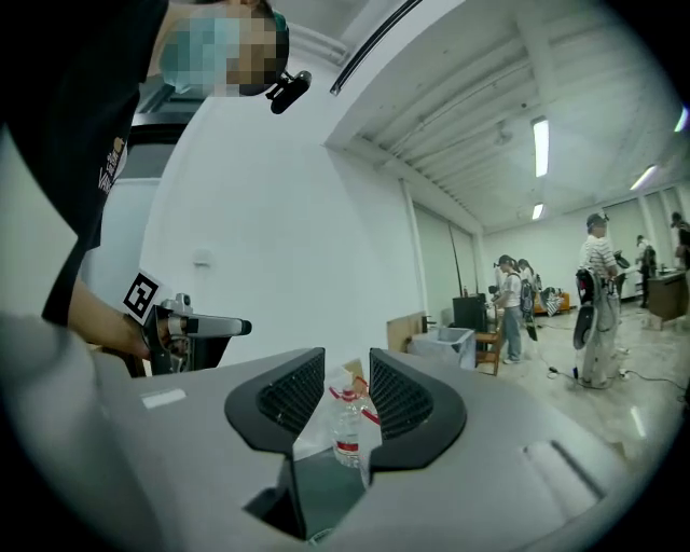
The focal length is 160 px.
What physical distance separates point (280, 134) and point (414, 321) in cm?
209.8

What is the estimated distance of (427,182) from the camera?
2120 millimetres

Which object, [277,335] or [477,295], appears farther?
[477,295]

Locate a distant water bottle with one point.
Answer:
[346,427]

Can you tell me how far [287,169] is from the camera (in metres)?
1.048

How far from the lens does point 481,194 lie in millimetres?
2420

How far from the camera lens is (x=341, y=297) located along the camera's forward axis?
1.149 metres

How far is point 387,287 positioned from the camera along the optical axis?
4.695 feet

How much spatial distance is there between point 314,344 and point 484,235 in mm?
5613

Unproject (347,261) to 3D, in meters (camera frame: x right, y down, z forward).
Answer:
(0.013, -0.063, 1.225)

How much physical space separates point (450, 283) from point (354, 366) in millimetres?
2388

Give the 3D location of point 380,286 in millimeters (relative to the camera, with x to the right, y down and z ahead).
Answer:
(292, 141, 1375)

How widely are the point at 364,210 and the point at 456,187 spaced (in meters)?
2.119

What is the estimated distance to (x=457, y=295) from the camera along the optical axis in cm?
274.4

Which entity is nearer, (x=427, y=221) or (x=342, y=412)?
(x=342, y=412)

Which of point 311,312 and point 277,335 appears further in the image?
point 311,312

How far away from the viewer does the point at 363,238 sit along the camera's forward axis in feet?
4.444

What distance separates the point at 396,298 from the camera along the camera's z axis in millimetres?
1475
